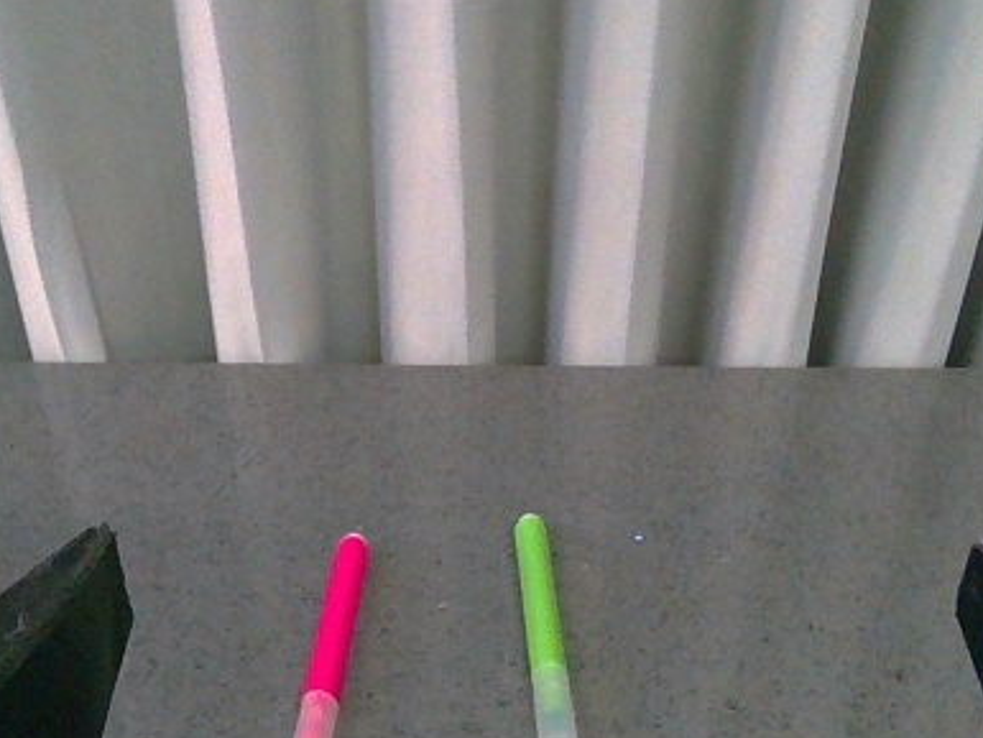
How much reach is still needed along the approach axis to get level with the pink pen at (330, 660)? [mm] 228mm forward.
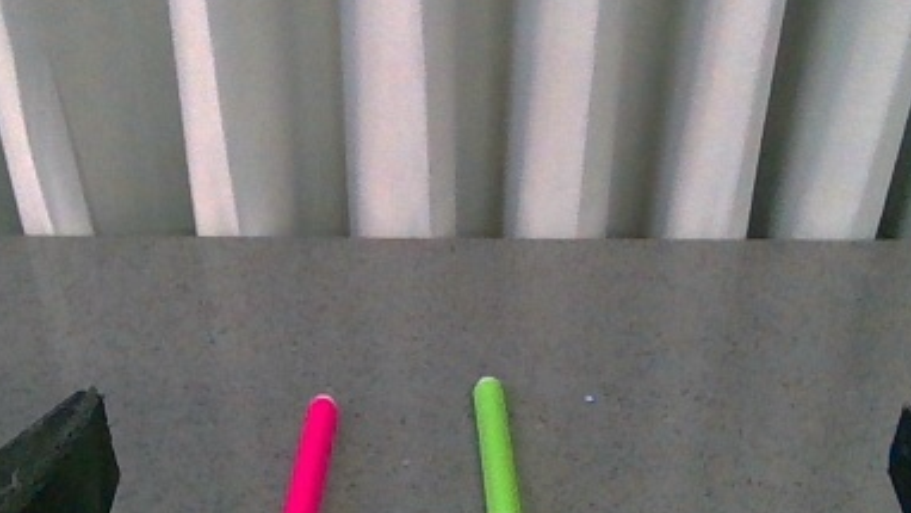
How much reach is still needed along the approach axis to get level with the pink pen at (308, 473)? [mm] 254mm forward.
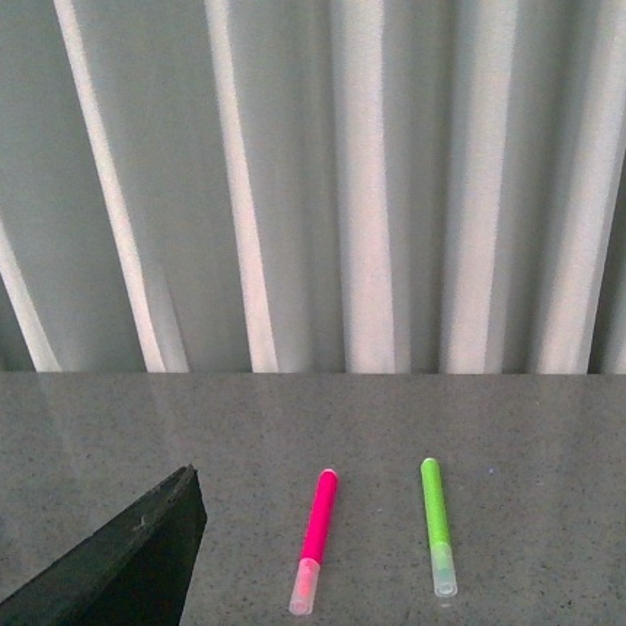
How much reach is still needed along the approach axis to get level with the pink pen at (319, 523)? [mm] 247mm forward.
